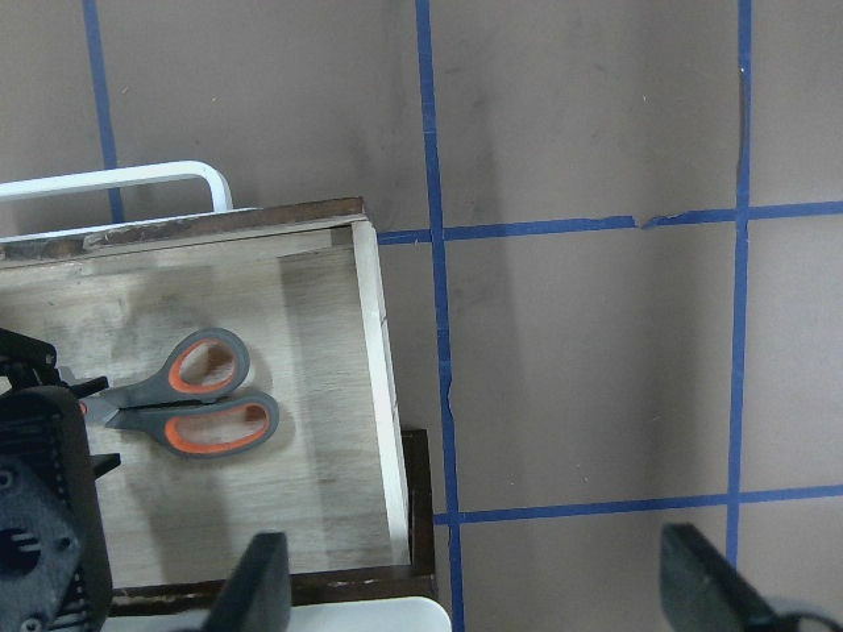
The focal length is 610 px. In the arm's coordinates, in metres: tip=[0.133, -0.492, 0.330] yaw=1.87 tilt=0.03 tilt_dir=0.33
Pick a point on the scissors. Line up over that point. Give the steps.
Scissors: at (198, 395)
Where the gripper would land: (440, 338)
Offset right in the image ≈ -0.149 m
Offset up in the image ≈ -0.013 m
Image right, in the arm's axes = (cos(yaw), sin(yaw)) = (cos(1.87), sin(1.87)) = (-0.295, 0.956)
Image up, in the arm's axes = (-sin(yaw), cos(yaw)) = (-0.956, -0.295)
Move = offset right · image right + offset up · image up = -0.149 · (-0.295, 0.956) + (-0.013) · (-0.956, -0.295) = (0.056, -0.139) m
New position = tip + move = (0.133, -0.492) + (0.056, -0.139) = (0.189, -0.631) m
Distance to move = √(0.056² + (-0.139)²) = 0.150 m
Lined up before moving (within 0.02 m)? 0.150 ≥ 0.02, so no
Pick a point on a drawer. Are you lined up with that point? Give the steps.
Drawer: at (376, 370)
Where the gripper would land: (440, 338)
Offset right in the image ≈ -0.038 m
Offset up in the image ≈ 0.010 m (as if seen from straight overhead; perspective puts the point's pixel below the landing spot)
Image right, in the arm's axes = (cos(yaw), sin(yaw)) = (cos(1.87), sin(1.87)) = (-0.295, 0.956)
Image up, in the arm's axes = (-sin(yaw), cos(yaw)) = (-0.956, -0.295)
Move = offset right · image right + offset up · image up = -0.038 · (-0.295, 0.956) + 0.010 · (-0.956, -0.295) = (0.002, -0.039) m
New position = tip + move = (0.133, -0.492) + (0.002, -0.039) = (0.135, -0.531) m
Distance to move = √(0.002² + (-0.039)²) = 0.039 m
Lined up (within 0.02 m)? 0.039 ≥ 0.02, so no
